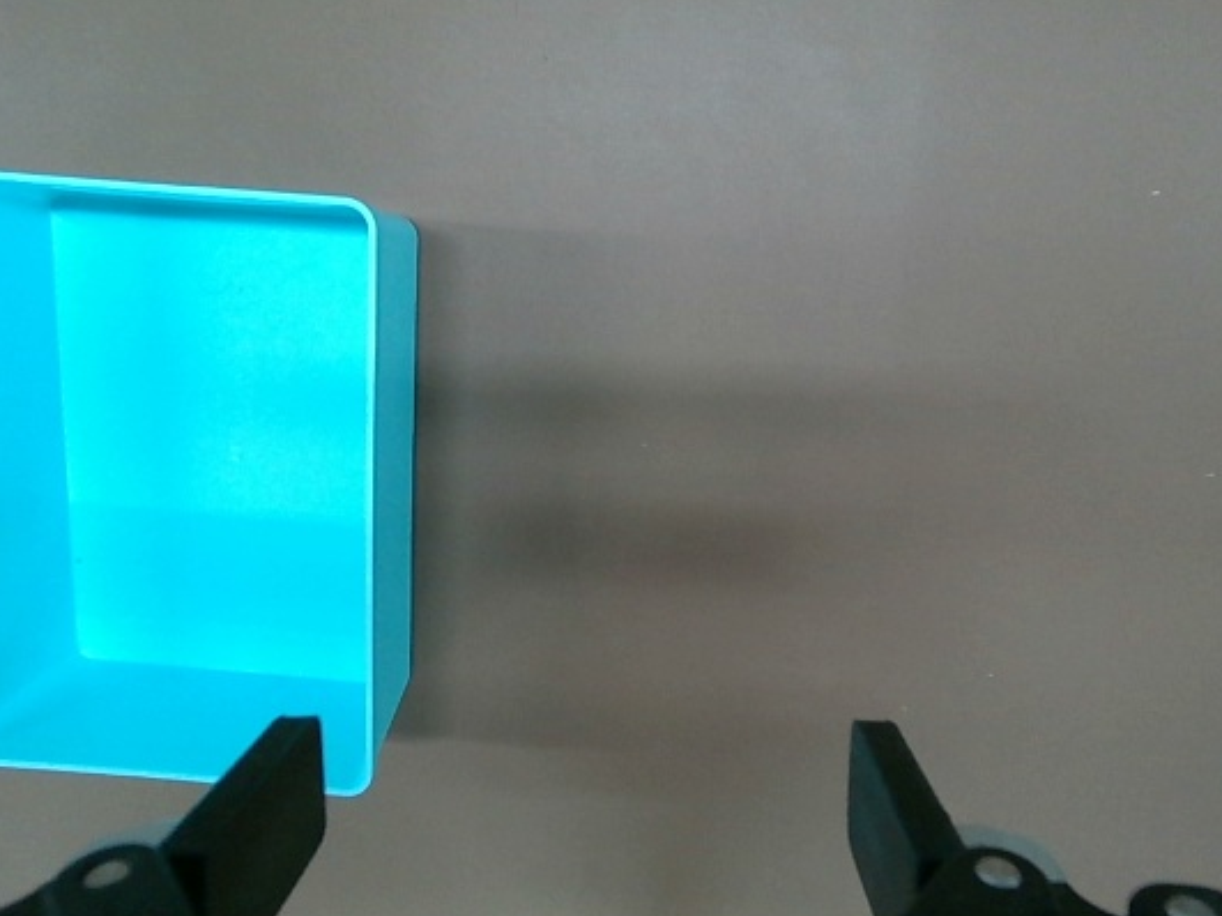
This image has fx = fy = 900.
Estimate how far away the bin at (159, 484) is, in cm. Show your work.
Actual span ≈ 33.1 cm
Edges: (150, 777), (161, 188)
Apparent span = √((161 - 150)² + (777 - 188)²) = 589 px
Distance from the camera = focal length × actual span / apparent span = 900 × 33.1 / 589 = 50.6 cm
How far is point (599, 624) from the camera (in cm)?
57.1
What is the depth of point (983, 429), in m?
0.538
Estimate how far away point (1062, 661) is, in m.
0.567
